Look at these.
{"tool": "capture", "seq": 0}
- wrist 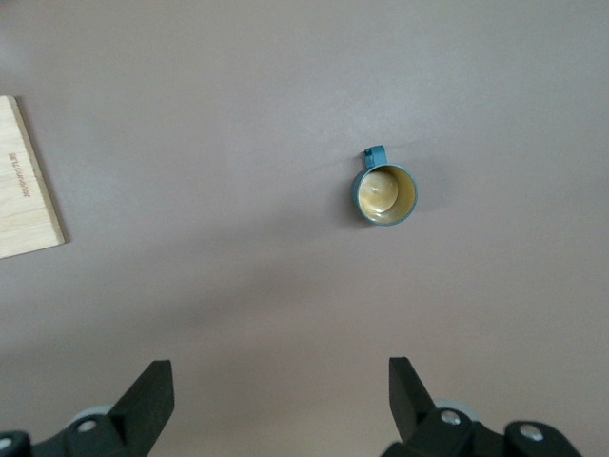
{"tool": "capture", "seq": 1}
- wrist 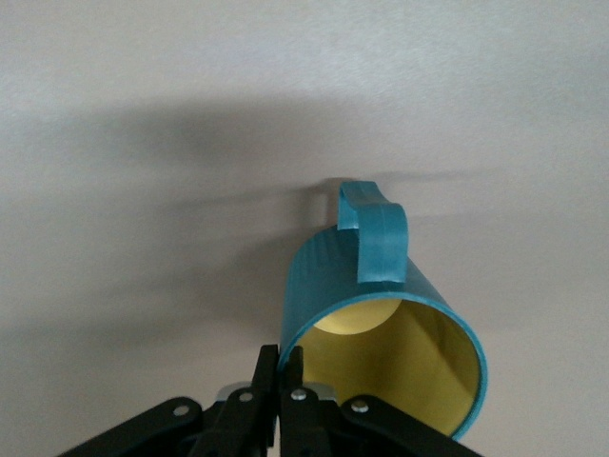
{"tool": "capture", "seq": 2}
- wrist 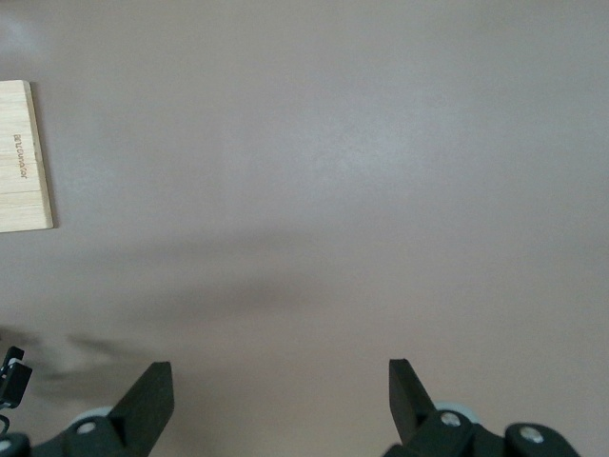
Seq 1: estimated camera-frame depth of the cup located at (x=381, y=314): 21.6cm
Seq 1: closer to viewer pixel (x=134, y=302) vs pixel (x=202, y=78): pixel (x=202, y=78)
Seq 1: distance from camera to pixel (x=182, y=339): 23.7cm
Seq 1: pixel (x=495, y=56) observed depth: 18.4cm
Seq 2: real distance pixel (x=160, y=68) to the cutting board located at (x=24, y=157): 26.1cm
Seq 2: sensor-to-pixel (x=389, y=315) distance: 64.1cm
